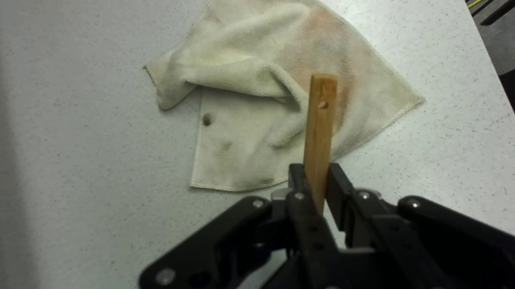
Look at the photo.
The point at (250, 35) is 1.7 cm above the table.
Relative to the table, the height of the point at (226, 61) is 2.6 cm.
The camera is 34.1 cm above the table.
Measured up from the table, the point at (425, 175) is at 0.0 cm.
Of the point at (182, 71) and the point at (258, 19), the point at (182, 71) is higher.
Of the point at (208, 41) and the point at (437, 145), the point at (437, 145) is lower.
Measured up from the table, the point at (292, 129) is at 2.6 cm.
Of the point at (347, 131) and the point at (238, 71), the point at (238, 71) is higher.
